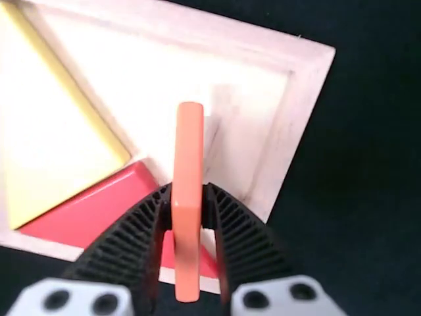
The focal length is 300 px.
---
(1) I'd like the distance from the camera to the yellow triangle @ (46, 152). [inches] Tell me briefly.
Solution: About 5.2in.
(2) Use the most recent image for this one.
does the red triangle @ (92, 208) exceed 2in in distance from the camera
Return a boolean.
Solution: true
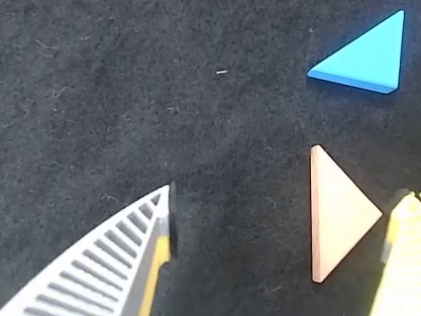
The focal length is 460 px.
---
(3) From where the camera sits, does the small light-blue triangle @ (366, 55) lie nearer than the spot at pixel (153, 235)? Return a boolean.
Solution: false
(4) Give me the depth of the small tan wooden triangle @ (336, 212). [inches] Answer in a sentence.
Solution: I'd estimate 6.5in.
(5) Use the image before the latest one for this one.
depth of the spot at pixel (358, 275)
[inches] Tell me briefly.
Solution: 6.1in.
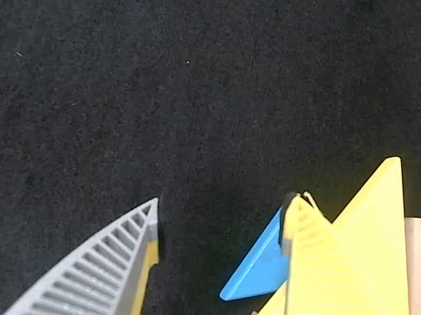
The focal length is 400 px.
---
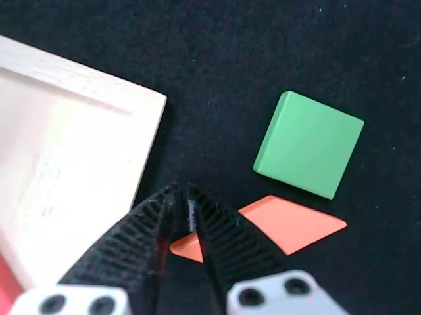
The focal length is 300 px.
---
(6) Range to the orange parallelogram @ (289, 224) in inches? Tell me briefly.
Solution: 5.0in or so.
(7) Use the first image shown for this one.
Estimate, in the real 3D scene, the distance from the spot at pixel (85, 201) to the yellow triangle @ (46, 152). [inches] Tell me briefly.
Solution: About 1.1in.
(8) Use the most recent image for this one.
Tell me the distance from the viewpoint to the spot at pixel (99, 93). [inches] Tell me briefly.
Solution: 4.7in.
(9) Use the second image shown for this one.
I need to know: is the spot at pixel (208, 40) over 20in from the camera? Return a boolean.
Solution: false
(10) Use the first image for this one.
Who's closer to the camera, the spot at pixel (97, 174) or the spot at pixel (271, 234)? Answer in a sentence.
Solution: That's the spot at pixel (271, 234).
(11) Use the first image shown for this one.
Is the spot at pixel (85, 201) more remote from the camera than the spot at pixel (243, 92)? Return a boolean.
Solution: true
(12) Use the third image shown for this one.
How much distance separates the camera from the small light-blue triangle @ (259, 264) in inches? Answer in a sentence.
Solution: It's 6.0in away.
